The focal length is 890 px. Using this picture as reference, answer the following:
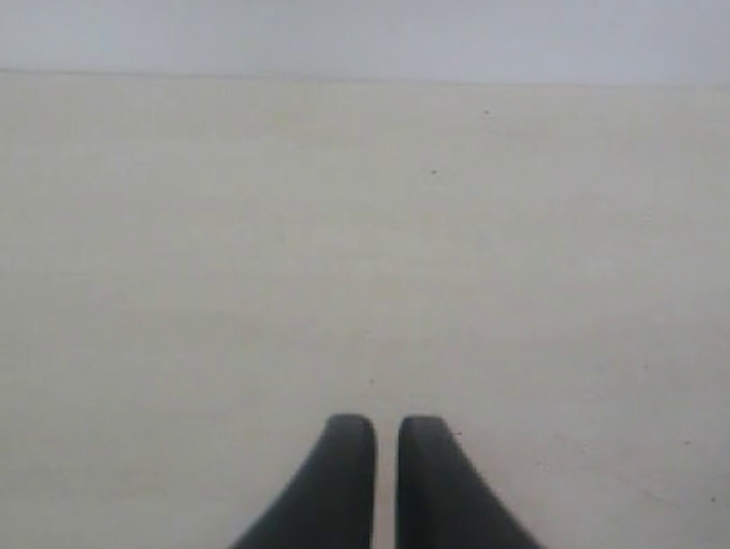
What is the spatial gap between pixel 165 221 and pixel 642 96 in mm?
363

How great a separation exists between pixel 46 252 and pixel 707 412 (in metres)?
0.34

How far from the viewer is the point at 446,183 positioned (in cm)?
54.7

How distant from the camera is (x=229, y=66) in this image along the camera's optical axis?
667 mm

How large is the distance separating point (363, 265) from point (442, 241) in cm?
5.0

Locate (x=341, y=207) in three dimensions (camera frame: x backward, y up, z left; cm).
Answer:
(-52.4, 3.9, 1.4)

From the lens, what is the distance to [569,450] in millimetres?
370

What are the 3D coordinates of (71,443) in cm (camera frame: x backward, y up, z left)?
(-37.4, -6.9, 12.0)

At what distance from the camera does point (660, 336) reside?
430 millimetres

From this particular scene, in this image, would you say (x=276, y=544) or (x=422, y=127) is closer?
(x=276, y=544)

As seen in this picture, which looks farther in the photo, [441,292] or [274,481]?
[441,292]

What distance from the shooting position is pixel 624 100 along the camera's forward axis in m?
0.65

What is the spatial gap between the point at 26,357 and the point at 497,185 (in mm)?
284

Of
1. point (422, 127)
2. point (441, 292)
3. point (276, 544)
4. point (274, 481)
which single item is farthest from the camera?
point (422, 127)

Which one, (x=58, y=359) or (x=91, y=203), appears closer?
(x=58, y=359)

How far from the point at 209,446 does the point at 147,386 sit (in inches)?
1.91

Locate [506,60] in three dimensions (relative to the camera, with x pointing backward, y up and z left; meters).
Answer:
(-0.659, 0.159, -0.105)

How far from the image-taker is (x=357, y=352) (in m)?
0.42

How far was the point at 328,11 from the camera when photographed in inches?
25.18

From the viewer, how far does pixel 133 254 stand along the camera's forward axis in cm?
48.6

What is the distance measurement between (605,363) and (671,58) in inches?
13.22

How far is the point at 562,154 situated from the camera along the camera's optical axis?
0.58 meters

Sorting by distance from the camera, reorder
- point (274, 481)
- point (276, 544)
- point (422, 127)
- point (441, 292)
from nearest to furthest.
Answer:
point (276, 544)
point (274, 481)
point (441, 292)
point (422, 127)
